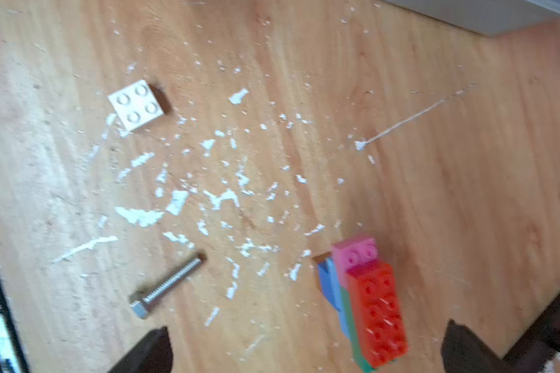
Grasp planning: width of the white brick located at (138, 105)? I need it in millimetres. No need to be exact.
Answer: 37 mm
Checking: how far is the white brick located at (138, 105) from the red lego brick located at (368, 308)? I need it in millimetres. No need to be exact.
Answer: 246 mm
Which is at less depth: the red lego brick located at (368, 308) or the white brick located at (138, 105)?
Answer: the red lego brick
